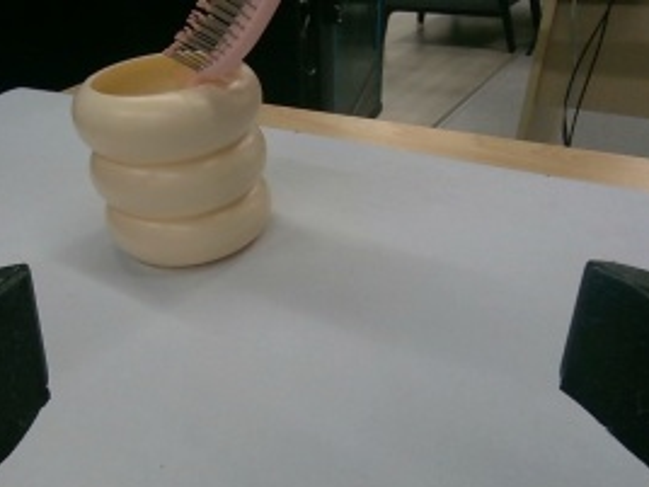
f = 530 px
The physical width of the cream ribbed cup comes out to 0.10m.
